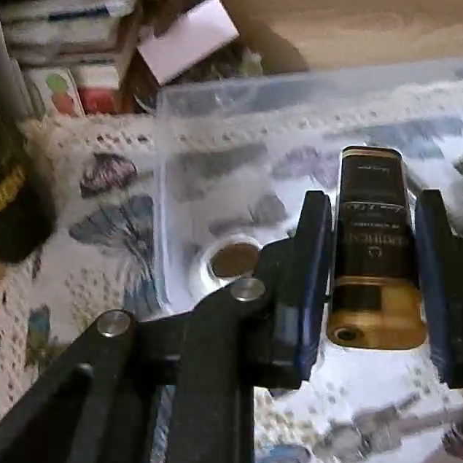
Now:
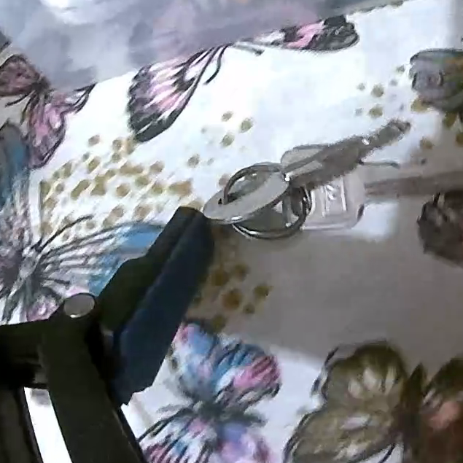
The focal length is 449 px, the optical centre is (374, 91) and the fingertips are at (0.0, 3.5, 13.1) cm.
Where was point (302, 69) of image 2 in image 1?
[373, 358]
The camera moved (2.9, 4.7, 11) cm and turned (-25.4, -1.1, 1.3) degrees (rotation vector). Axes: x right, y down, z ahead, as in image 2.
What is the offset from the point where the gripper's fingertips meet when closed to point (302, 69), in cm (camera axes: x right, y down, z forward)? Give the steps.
Same point in image 1: (373, 358)
Lens distortion: large, but it mostly cancels out here
Without the rotation = (373, 358) rotated by (25.4, 1.1, -1.3) degrees = (384, 133)
Shift in x = 384 - 302 = 82 px
Pixels from centre = 384 - 374 = 10 px
Depth = (focal length * move right - pixels from centre * move ahead) / shift = (449 * 2.9 - 10 * 11) / 82 = (1302.1 - 110) / 82 = 1192.1 / 82 = 14.5 cm
Right of the camera = (x - centre x) * depth / focal length = (302 - 374) * 14.5 / 449 = -2.3 cm
Down from the camera = (y - centre y) * depth / focal length = (69 - 91) * 14.5 / 449 = -0.7 cm
Offset = (right, down, depth) - fingertips = (-2.3, -0.7, 14.5) - (0.0, 3.5, 13.1) = (-2.3, -4.2, 1.4) cm
Between the fingers? no
